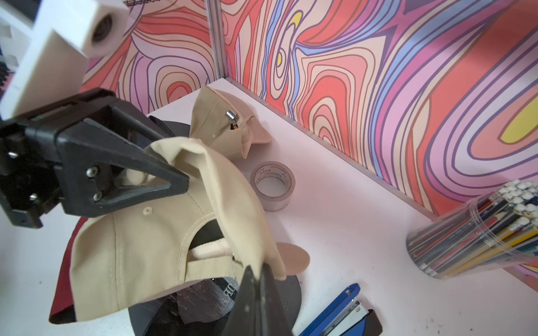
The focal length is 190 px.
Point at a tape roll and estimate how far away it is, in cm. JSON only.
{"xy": [271, 168], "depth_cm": 44.9}
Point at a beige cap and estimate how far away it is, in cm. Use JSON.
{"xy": [228, 141], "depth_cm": 40.5}
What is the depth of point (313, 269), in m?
0.35
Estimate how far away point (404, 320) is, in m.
0.31
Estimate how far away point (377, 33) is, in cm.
35.4
